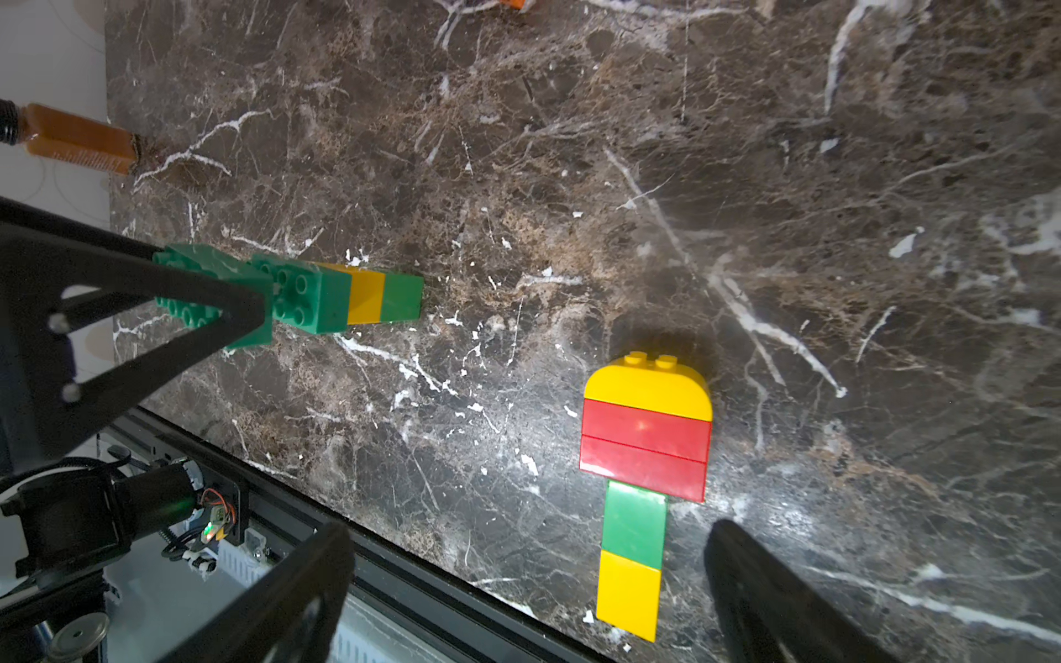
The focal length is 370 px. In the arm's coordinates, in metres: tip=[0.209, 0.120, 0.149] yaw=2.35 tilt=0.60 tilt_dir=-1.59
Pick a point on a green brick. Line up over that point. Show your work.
Green brick: pixel (635, 507)
Spot straight below the gripper: (623, 423)
Offset right in the picture ≈ 0.007 m
Offset up in the picture ≈ -0.041 m
Picture right, in the arm's axes = (cos(yaw), sin(yaw)) = (cos(2.35), sin(2.35)) = (-0.703, 0.711)
Picture up, in the arm's axes = (-sin(yaw), cos(yaw)) = (-0.711, -0.703)
Move = offset right · picture right + offset up · picture up = 0.007 · (-0.703, 0.711) + (-0.041) · (-0.711, -0.703) = (0.024, 0.034) m
Target = tip + move = (0.209, 0.120) + (0.024, 0.034) = (0.233, 0.154) m
Distance to move = √(0.024² + 0.034²) = 0.042 m
Lined up to begin with (within 0.02 m)? 0.042 ≥ 0.02, so no
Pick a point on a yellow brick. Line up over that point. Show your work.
Yellow brick: pixel (628, 588)
Spot straight below the gripper: (623, 423)
Offset right in the picture ≈ 0.003 m
Offset up in the picture ≈ -0.083 m
Picture right, in the arm's axes = (cos(yaw), sin(yaw)) = (cos(2.35), sin(2.35)) = (-0.703, 0.711)
Picture up, in the arm's axes = (-sin(yaw), cos(yaw)) = (-0.711, -0.703)
Move = offset right · picture right + offset up · picture up = 0.003 · (-0.703, 0.711) + (-0.083) · (-0.711, -0.703) = (0.057, 0.060) m
Target = tip + move = (0.209, 0.120) + (0.057, 0.060) = (0.266, 0.180) m
Distance to move = √(0.057² + 0.060²) = 0.083 m
Lined up to begin with (within 0.02 m)? 0.083 ≥ 0.02, so no
